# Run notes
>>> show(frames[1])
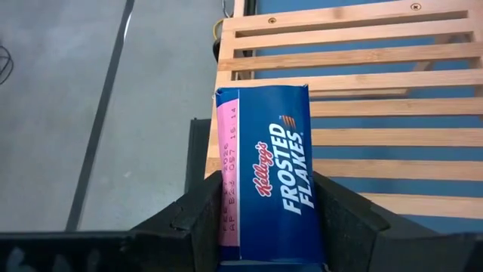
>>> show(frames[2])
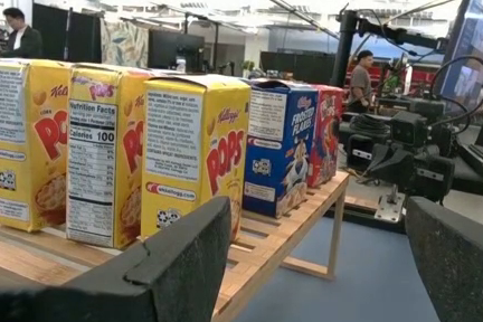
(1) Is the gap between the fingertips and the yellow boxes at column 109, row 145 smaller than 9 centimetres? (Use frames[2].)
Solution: no
